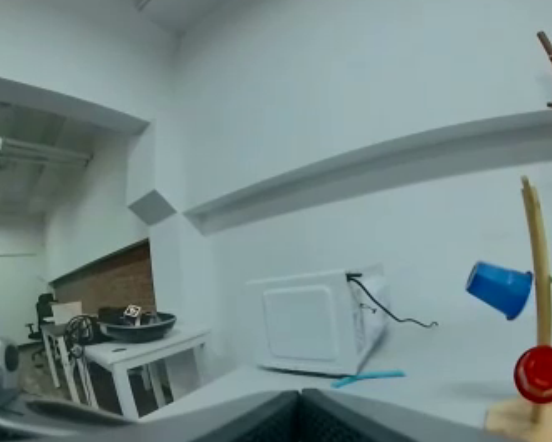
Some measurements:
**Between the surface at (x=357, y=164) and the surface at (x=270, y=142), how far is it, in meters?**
around 0.443 m

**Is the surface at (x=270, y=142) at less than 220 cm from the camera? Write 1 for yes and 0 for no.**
1

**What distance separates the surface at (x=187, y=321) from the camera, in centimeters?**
around 145.4 cm

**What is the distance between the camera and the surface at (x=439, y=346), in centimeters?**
around 57.1 cm

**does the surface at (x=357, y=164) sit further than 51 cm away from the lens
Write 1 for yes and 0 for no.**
1

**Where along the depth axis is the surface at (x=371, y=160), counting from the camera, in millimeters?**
around 1128 mm

